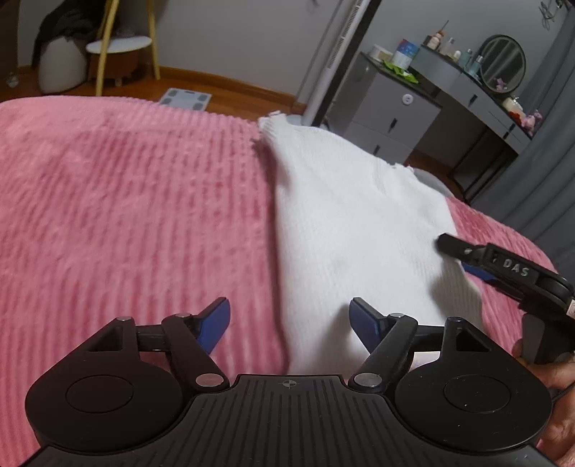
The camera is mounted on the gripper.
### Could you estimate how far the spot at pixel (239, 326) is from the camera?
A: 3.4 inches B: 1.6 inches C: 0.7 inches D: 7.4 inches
D

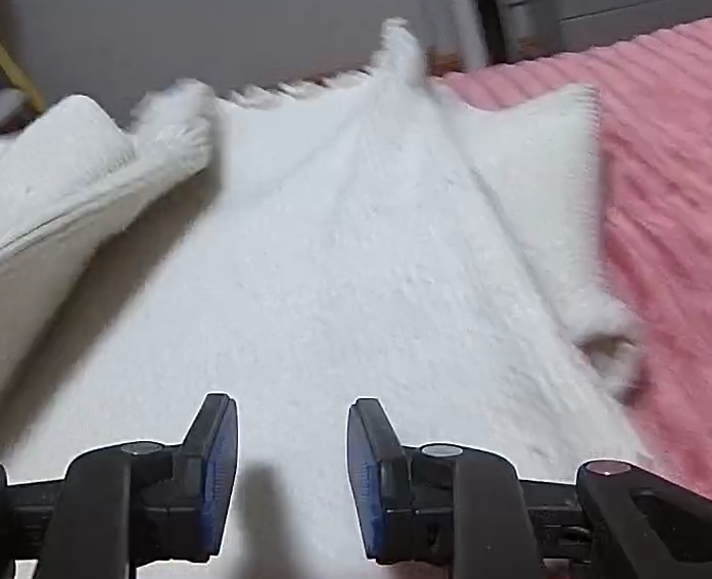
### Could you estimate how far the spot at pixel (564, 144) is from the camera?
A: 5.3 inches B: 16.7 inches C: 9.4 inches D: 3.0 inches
C

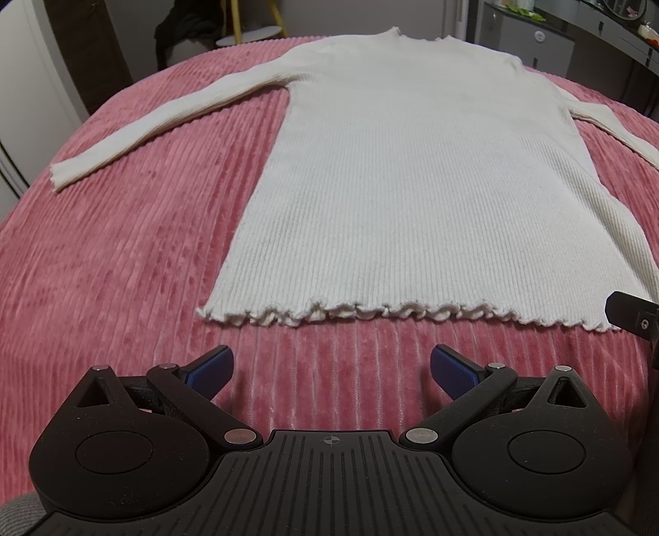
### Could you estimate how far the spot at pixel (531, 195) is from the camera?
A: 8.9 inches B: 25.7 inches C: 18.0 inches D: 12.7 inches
A

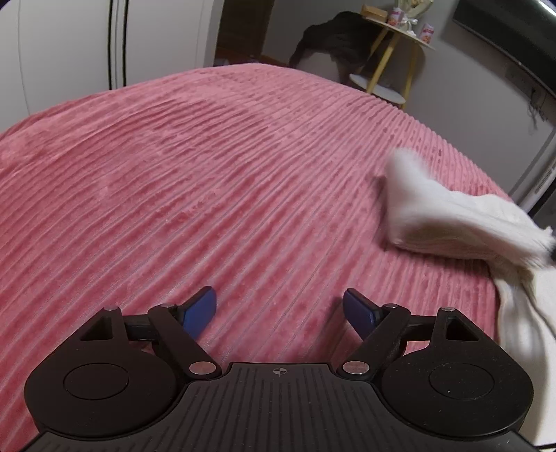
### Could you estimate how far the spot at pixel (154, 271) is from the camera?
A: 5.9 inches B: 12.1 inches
A

